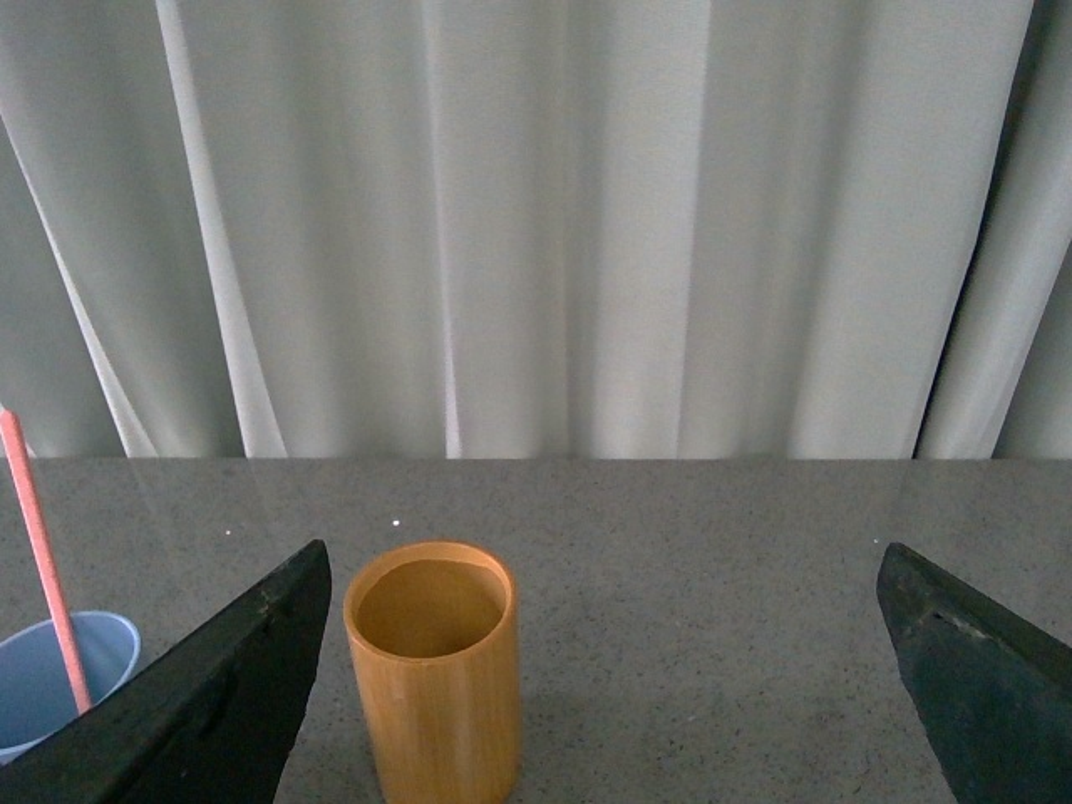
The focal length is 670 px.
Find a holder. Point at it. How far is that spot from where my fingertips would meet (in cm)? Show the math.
Where the fingertips would meet: pixel (589, 560), depth ≈ 10.0 cm
Holder: pixel (432, 692), depth ≈ 29.0 cm
Ahead = object depth - fingertip depth = 29.0 - 10.0 = 19.0 cm
Right of the fingertips ≈ -5.3 cm
Down from the fingertips ≈ 10.1 cm
Straight-line distance = √(ahead² + right² + down²) = √(19.0² + (-5.3)² + 10.1²) = 22.2 cm
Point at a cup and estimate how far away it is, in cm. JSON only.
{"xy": [61, 667], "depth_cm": 34.0}
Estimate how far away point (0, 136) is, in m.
0.52
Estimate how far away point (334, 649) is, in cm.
45.0
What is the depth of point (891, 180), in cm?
51.8
